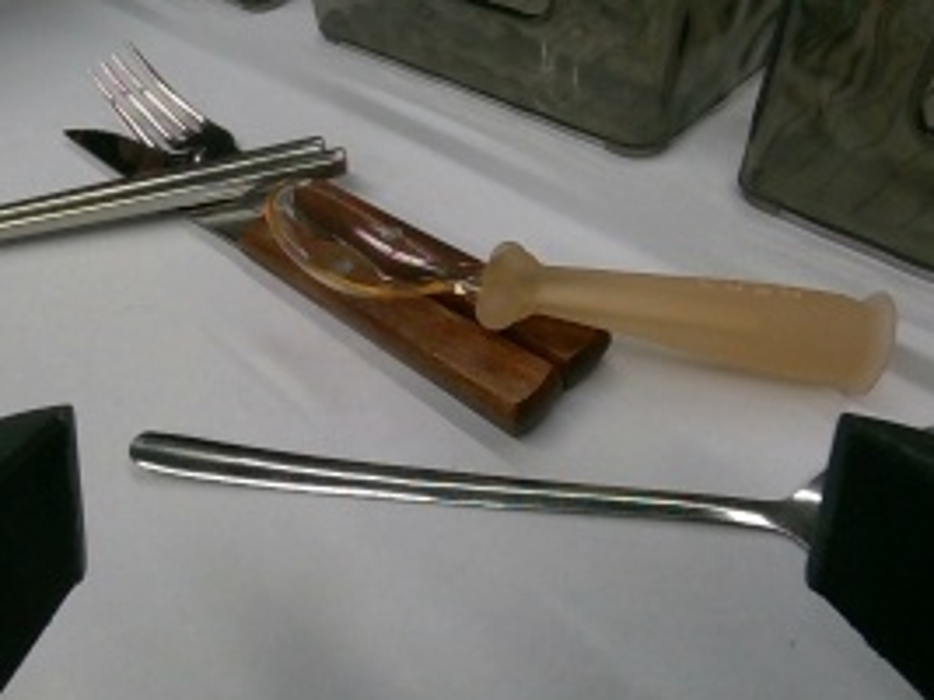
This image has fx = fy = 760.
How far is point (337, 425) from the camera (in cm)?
16.7
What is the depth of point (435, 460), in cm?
15.8
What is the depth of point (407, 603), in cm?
13.9
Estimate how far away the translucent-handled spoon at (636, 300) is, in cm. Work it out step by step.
Real size ~ 13.3 cm
Edges: (270, 227), (890, 352)
Size in pixels = sqrt((890 - 270)**2 + (352 - 227)**2) = 632 px
Distance from the camera = focal length * real size / size in pixels = 760 * 13.3 / 632 = 16.0 cm
